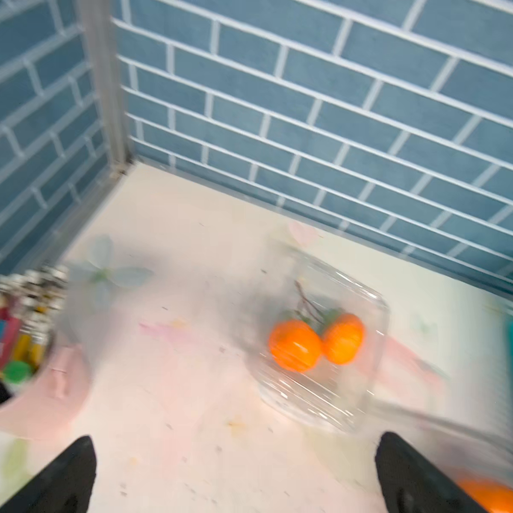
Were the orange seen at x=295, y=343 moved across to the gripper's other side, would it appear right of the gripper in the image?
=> no
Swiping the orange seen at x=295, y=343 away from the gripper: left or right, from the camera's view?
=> right
